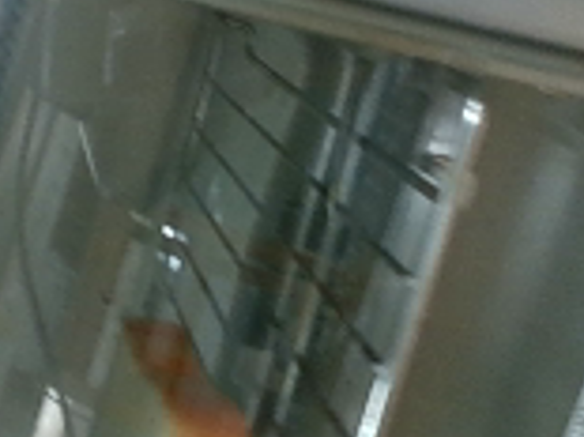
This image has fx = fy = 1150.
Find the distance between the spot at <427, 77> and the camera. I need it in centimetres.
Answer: I'd estimate 21.8 centimetres.
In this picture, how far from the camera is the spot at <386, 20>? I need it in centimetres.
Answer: The depth is 19.4 centimetres.
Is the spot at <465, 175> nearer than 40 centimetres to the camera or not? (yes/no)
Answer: yes
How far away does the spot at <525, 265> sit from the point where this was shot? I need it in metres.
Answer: 0.225 metres, roughly.
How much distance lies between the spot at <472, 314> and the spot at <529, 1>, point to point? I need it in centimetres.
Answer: 6.4 centimetres or so.
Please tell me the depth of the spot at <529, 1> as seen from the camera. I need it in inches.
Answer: The spot at <529, 1> sits about 7.6 inches away.
